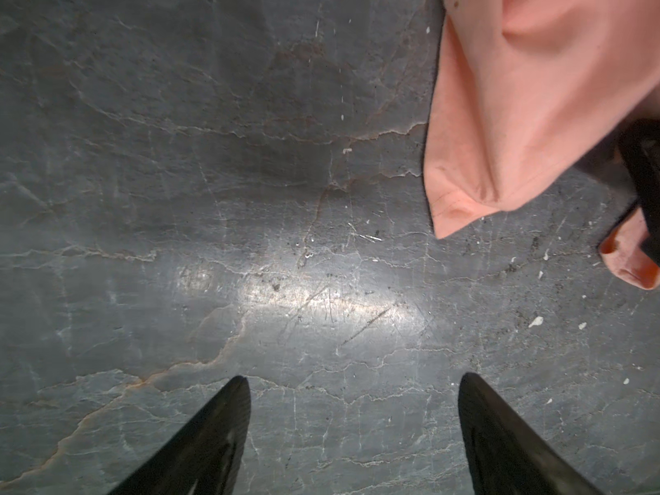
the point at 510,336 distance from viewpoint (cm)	19.7
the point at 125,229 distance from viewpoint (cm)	13.0
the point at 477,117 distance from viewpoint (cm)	13.3
